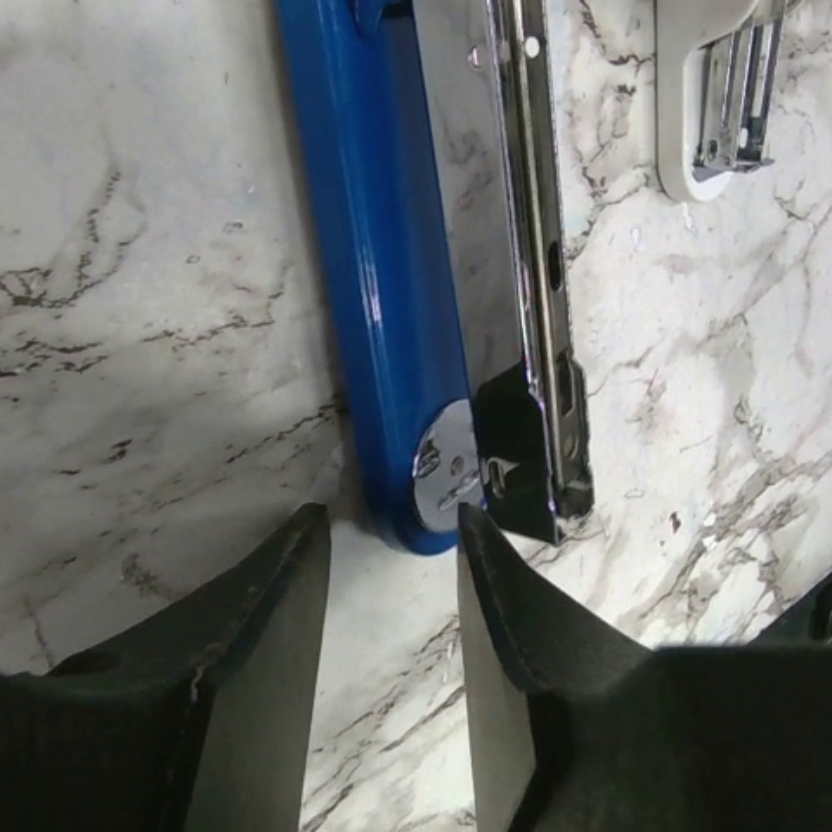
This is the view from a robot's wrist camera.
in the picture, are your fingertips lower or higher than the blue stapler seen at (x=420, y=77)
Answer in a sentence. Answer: The fingertips are lower in the picture.
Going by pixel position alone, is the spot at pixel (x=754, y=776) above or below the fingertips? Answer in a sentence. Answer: The spot at pixel (x=754, y=776) appears below the fingertips in the 2D image.
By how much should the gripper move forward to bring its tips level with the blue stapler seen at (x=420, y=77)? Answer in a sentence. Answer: In the pointing direction, the distance still to close between the jaws and the blue stapler seen at (x=420, y=77) is 0.041 meters.
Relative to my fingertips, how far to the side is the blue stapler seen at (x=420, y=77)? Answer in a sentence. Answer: The side-to-side move that centers the gripper on the blue stapler seen at (x=420, y=77) is 0.007 meters right.
